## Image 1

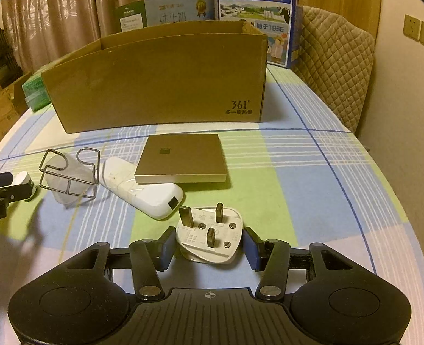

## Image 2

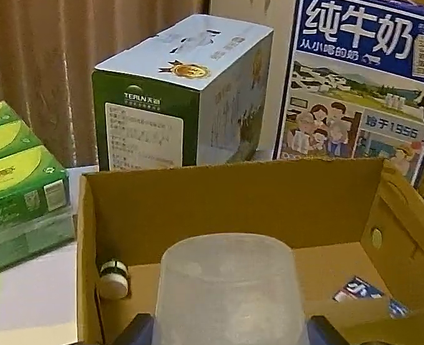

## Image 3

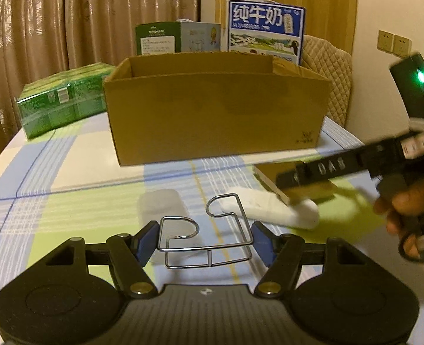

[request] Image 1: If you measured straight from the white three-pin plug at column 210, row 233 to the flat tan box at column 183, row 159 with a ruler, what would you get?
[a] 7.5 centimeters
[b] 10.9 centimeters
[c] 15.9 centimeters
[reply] b
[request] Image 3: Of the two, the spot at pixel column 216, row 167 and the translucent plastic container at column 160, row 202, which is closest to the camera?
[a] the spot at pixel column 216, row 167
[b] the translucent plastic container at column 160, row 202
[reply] b
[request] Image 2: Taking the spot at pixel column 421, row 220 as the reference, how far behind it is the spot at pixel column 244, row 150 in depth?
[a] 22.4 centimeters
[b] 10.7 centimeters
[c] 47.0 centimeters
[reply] a
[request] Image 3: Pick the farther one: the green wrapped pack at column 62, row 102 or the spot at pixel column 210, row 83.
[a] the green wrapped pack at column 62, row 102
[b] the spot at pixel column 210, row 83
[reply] a
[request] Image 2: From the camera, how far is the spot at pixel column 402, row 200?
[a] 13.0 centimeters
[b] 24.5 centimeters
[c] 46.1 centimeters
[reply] c
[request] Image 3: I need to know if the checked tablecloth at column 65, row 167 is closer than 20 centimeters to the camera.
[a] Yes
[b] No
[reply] b
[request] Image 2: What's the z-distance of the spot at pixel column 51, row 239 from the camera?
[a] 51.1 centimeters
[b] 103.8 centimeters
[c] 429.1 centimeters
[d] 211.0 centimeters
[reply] a
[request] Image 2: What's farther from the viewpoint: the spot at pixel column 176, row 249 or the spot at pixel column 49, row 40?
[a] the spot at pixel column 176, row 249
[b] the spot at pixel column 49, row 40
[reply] b
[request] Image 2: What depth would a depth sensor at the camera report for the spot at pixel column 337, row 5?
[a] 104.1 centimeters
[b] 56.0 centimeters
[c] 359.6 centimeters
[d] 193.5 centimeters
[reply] b
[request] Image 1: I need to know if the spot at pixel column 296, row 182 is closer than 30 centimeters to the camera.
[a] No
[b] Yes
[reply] b
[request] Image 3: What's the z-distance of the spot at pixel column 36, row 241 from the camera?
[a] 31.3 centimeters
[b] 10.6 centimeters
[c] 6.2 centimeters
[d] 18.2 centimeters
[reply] d
